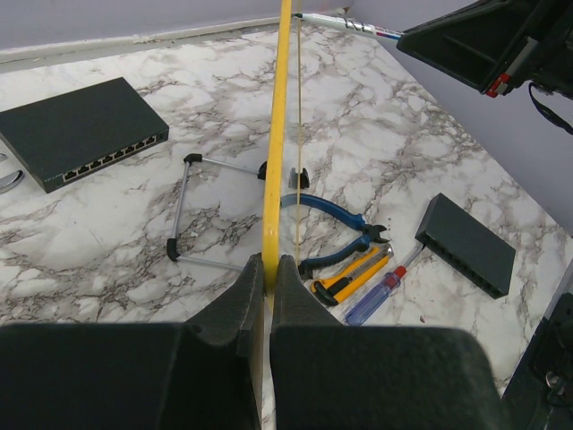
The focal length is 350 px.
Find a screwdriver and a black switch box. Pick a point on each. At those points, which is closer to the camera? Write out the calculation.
Screwdriver: pixel (380, 292), depth: about 45.0 cm
Black switch box: pixel (81, 129), depth: about 40.7 cm
Comparison: 40.7 < 45.0
Answer: black switch box
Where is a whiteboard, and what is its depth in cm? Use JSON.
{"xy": [219, 215], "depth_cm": 43.9}
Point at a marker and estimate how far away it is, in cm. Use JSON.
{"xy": [350, 24], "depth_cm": 29.9}
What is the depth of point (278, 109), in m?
0.16
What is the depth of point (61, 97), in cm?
42.0
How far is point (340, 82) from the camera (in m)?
0.68
